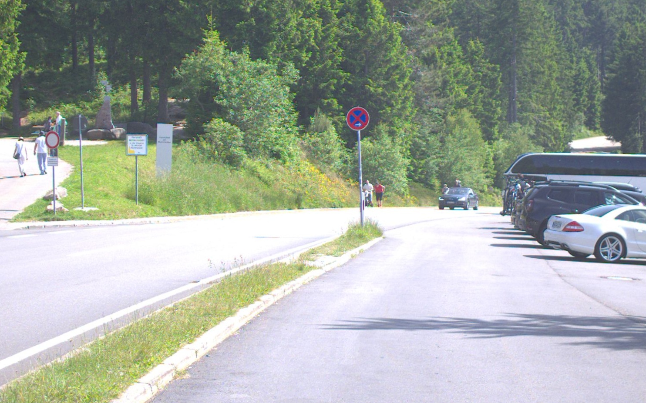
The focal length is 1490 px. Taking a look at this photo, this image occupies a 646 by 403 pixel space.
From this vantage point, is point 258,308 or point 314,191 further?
point 314,191

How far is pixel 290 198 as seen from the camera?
75.1 meters

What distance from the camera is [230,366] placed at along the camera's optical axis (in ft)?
38.5

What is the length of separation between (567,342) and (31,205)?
129 ft

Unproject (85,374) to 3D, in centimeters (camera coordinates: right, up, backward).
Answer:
(-159, -115, -998)

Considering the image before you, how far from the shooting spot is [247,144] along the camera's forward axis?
75.8 meters

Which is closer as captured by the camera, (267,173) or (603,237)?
(603,237)

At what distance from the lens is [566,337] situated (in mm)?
14712

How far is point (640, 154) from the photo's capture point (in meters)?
79.6

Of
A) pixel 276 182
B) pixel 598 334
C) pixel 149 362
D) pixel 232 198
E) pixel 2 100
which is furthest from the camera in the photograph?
pixel 276 182

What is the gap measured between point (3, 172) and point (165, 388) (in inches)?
2084

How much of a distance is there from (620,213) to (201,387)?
914 inches

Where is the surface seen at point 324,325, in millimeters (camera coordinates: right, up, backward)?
(17, -1266, -15301)

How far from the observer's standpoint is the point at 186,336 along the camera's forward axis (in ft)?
41.9

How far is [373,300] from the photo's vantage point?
62.9ft

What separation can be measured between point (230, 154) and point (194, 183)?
14.9 m

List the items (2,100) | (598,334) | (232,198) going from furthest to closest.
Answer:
(232,198), (2,100), (598,334)

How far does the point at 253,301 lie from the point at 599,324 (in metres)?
3.79

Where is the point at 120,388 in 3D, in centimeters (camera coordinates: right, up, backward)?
(-131, -120, -961)

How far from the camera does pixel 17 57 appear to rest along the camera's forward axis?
155 feet

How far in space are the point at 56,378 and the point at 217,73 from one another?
70248mm

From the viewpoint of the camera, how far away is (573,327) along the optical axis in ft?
51.8

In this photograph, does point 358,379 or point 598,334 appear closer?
point 358,379
